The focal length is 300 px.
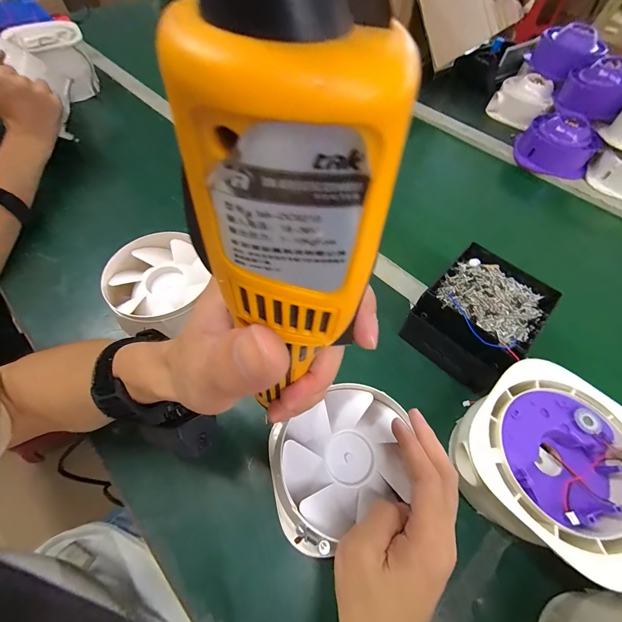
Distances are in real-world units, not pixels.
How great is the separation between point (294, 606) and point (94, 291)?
0.448 meters

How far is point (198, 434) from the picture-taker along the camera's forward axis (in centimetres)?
31.6

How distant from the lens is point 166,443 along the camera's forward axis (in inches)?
12.04

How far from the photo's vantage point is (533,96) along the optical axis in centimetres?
63.7

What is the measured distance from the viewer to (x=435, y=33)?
2.041 feet

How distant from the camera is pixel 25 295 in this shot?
41.1cm

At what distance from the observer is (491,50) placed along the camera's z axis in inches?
28.91

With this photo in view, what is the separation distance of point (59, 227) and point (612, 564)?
28.30 inches

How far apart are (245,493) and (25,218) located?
1.700 ft

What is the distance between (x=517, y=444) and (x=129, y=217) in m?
0.587

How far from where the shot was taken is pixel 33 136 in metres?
0.484

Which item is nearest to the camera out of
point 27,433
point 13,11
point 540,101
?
point 27,433

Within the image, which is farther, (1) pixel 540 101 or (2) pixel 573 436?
(1) pixel 540 101

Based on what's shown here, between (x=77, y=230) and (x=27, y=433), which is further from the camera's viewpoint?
(x=77, y=230)

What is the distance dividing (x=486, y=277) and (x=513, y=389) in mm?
145

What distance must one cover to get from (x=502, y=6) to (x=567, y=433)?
1066 millimetres

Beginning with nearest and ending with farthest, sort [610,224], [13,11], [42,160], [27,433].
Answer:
[27,433], [42,160], [610,224], [13,11]

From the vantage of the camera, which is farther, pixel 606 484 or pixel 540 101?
pixel 540 101

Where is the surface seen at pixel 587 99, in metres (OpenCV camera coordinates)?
(0.538, -0.411, 0.584)

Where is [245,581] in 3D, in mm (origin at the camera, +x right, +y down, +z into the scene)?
(-58, 242, 269)

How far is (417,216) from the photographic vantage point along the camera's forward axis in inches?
31.87

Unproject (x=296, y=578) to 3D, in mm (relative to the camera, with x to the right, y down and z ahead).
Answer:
(-13, 246, 276)

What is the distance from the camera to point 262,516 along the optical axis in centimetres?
30.1
